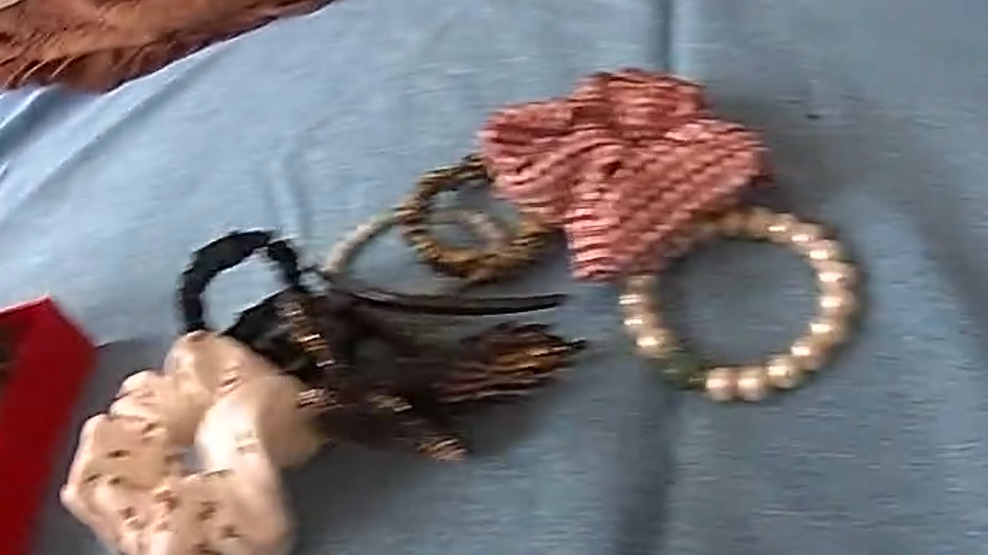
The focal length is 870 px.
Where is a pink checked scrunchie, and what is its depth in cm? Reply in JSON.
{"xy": [630, 155], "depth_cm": 26.3}
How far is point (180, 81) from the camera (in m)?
0.48
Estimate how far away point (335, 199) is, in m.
0.35
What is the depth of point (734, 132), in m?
0.26
